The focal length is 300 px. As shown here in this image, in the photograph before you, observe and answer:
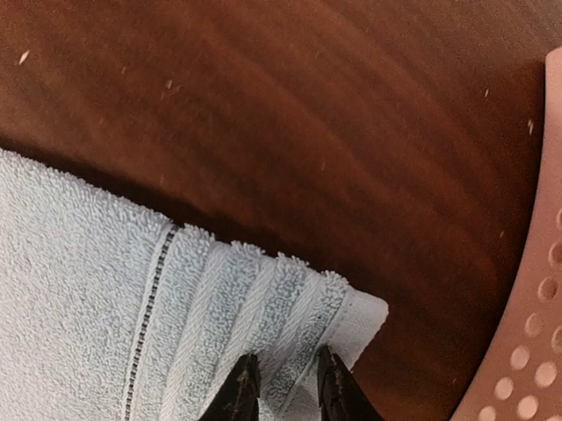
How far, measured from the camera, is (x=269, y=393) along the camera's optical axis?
8.9 centimetres

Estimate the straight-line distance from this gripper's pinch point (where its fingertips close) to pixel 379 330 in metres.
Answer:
0.035

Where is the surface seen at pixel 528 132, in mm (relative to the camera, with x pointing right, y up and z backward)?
(112, 36, -103)

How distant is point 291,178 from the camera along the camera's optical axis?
9.2 centimetres

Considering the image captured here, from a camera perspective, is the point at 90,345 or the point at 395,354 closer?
the point at 90,345

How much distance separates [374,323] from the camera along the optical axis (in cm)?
9.2

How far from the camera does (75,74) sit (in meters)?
0.081

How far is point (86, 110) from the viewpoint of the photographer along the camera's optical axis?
82mm

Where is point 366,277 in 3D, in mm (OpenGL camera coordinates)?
(28, -23, -97)

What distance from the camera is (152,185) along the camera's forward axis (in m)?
0.087

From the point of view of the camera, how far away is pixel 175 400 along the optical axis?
0.084 meters

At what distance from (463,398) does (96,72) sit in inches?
8.05

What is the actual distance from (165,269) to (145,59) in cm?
6.9

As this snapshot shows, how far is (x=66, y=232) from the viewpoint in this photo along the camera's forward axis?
0.077 metres

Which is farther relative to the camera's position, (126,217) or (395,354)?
(395,354)

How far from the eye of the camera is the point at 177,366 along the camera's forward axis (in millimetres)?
83

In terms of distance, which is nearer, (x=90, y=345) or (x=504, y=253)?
(x=90, y=345)

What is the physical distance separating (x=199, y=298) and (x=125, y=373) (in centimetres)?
4.3

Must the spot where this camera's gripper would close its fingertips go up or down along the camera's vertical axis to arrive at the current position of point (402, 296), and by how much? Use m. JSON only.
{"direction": "up", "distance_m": 0.023}

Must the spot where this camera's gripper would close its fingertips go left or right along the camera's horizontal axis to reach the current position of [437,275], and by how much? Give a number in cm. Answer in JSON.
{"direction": "right", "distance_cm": 5.6}

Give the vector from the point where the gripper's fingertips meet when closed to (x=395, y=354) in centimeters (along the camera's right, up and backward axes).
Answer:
(4.1, -0.2, -0.9)

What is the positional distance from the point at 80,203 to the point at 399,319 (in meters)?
0.117

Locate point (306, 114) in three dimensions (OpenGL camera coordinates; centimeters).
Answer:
(0.7, 3.0, -9.1)

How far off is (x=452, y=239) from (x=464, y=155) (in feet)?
0.107
